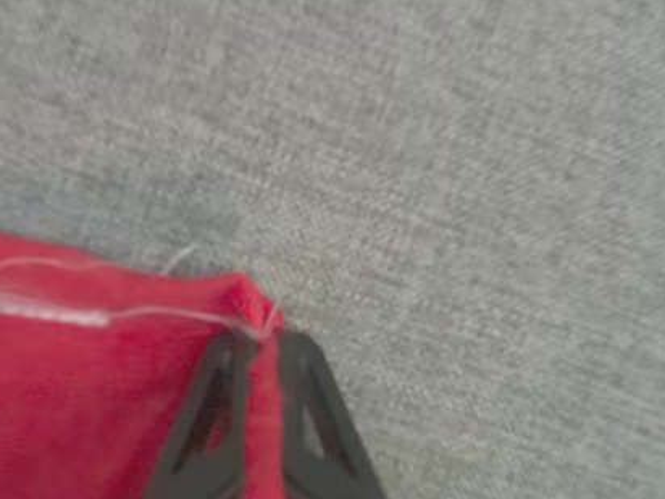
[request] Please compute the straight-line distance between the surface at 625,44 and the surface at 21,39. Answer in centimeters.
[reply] Straight line: 7.4 cm.
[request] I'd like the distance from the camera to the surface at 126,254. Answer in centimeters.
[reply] 9.0 cm from the camera.
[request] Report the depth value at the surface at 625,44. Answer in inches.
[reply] Close to 4.1 in.
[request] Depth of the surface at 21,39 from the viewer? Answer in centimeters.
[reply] The camera is 8.8 cm from the surface at 21,39.
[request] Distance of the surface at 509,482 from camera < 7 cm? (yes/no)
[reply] no
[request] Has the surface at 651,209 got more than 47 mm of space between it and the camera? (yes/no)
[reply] yes
